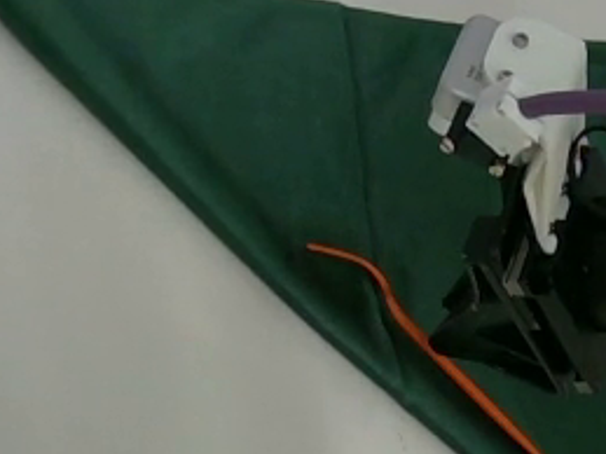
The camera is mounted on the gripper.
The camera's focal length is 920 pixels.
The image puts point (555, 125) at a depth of 32.8cm.
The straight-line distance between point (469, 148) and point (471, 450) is 19.1cm.
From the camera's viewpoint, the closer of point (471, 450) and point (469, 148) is point (469, 148).
